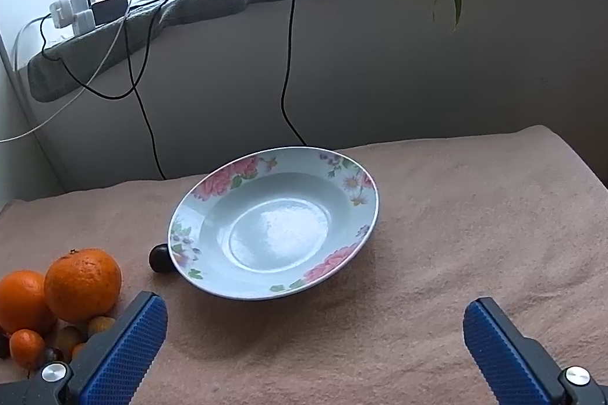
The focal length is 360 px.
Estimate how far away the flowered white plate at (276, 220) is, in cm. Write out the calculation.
Real size ≈ 17.5 cm
Edge pixels: (170, 254), (377, 192)
Apparent size = √((377 - 170)² + (254 - 192)²) = 216 px
Distance = focal length × real size / apparent size = 360 × 17.5 / 216 = 29.2 cm
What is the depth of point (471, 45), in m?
0.459
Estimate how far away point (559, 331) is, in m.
0.190
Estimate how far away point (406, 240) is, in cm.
28.6
